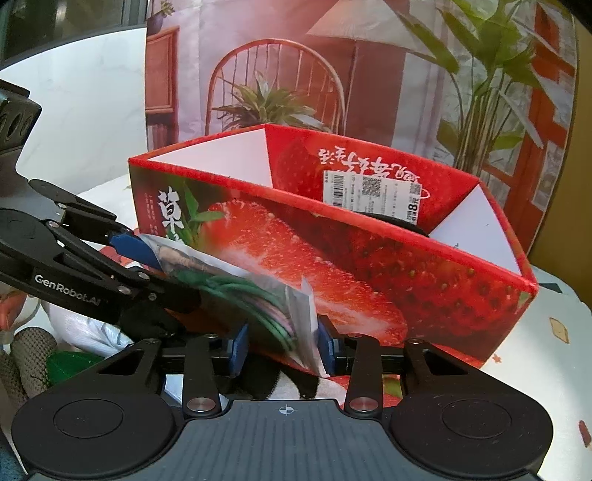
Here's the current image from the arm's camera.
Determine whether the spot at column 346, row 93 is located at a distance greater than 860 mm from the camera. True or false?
False.
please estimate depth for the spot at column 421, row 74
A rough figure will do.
~420 mm.
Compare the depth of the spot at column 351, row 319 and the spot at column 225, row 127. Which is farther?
The spot at column 225, row 127.
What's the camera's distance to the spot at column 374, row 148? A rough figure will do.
~311 mm.
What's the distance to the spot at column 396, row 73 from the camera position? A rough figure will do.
~446 mm.
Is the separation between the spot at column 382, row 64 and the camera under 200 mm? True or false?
False.
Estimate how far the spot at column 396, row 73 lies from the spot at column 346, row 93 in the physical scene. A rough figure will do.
~124 mm.
